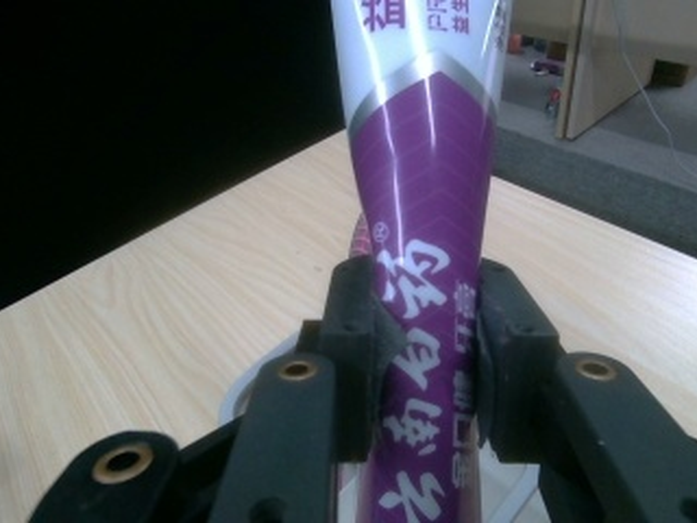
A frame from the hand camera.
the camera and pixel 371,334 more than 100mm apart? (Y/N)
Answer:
N
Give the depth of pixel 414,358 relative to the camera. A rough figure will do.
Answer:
about 81mm
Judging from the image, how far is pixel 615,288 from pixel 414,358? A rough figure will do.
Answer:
about 329mm
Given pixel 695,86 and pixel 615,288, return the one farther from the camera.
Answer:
pixel 695,86
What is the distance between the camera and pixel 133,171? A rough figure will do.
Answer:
about 548mm
